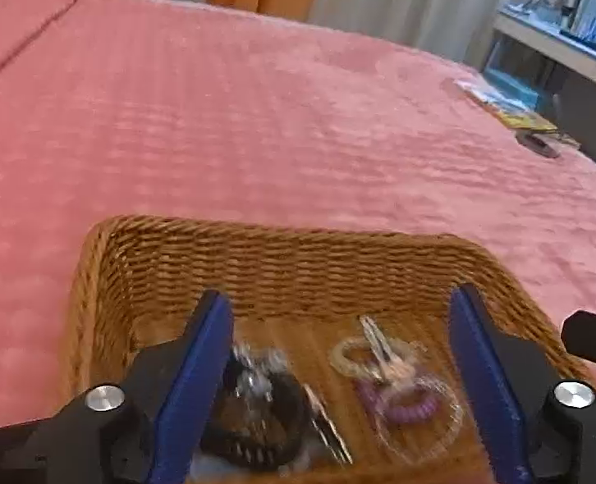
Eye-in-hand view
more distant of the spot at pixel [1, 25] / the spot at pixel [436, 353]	The spot at pixel [1, 25]
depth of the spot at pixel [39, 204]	381 mm
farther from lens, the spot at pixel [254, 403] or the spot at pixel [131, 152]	The spot at pixel [131, 152]
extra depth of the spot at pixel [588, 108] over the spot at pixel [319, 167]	1390 mm
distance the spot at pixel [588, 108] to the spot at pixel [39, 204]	2255 mm
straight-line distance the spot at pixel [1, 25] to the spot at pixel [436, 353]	819 mm
